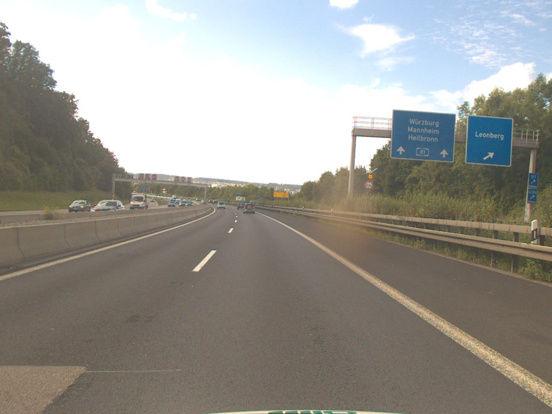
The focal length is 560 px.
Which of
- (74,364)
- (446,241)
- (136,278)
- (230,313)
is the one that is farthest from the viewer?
(446,241)

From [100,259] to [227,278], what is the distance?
518cm

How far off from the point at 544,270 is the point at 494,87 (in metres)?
57.1

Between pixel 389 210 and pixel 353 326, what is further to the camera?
pixel 389 210

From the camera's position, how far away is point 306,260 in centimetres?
1579

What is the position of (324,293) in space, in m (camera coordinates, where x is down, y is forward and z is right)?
(1.46, 9.82, 0.86)

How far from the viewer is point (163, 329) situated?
22.5 ft

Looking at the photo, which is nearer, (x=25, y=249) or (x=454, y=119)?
(x=25, y=249)

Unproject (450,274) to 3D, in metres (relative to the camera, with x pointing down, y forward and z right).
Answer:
(1.48, 12.81, 4.02)

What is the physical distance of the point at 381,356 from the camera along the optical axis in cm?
567

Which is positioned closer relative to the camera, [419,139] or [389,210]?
[389,210]

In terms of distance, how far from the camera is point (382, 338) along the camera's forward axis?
6546 mm

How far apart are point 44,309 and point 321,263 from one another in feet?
26.7

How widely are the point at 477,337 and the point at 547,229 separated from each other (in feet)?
25.4

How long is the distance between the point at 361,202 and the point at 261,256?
1975cm

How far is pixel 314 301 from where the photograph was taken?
901 centimetres

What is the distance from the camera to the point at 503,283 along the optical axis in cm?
1145

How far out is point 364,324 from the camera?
291 inches

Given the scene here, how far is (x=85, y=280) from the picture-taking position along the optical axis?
36.3ft

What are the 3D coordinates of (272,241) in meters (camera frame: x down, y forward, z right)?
(1.38, 23.54, -0.17)

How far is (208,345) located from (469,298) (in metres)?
5.22

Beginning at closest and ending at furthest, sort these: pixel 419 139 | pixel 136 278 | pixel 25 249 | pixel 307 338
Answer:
pixel 307 338 → pixel 136 278 → pixel 25 249 → pixel 419 139

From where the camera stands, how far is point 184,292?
9820 millimetres
